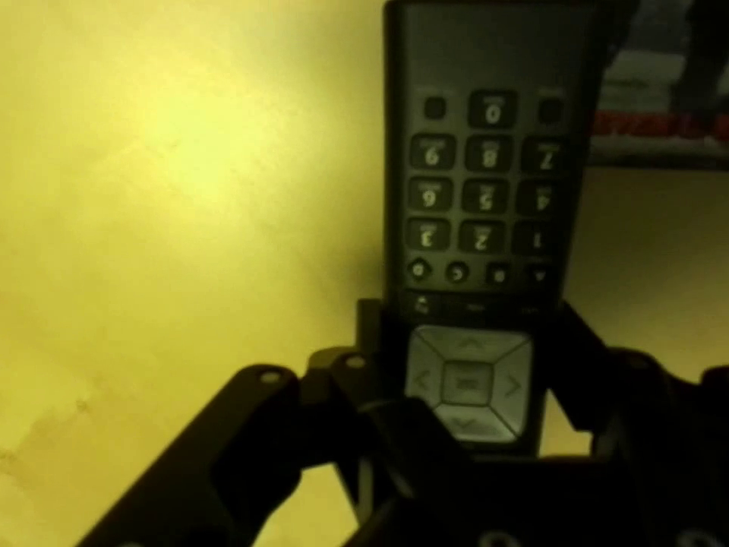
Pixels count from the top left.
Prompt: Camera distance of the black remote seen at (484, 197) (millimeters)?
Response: 129 mm.

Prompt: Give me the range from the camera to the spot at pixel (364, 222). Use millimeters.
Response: That's 199 mm.

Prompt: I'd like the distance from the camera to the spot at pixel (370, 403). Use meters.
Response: 0.104 m from the camera.

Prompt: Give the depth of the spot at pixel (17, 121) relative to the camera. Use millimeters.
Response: That's 183 mm.

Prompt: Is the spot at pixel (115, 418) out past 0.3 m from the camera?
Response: No

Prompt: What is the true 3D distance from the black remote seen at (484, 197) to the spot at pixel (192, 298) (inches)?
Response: Approximately 4.9 in.

